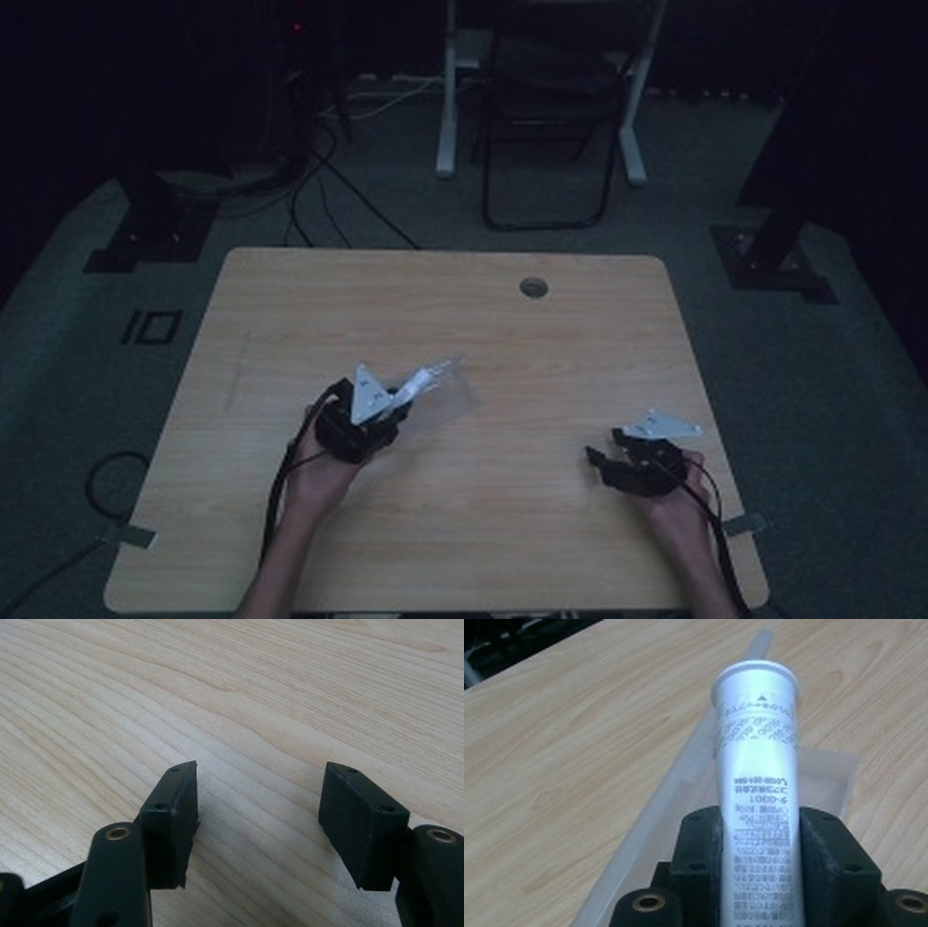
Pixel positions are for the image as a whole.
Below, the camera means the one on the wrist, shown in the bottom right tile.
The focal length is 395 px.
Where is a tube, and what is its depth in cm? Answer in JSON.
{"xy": [760, 830], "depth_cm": 9.8}
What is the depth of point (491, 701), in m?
0.340
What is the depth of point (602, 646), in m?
0.369
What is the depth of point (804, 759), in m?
0.236
